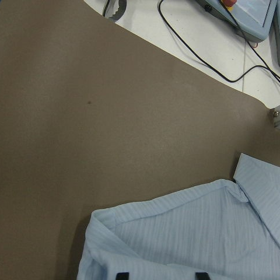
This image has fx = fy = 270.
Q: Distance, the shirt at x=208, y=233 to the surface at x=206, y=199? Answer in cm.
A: It comes to 3.4cm.
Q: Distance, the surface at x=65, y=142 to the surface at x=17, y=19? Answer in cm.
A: It comes to 13.4cm.
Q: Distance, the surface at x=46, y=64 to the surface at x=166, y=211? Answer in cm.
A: It comes to 18.6cm.
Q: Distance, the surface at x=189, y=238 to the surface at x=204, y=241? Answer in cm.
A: It comes to 1.8cm.
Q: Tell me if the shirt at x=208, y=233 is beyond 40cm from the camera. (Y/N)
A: N
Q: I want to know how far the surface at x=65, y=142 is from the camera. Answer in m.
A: I'd estimate 0.247m.
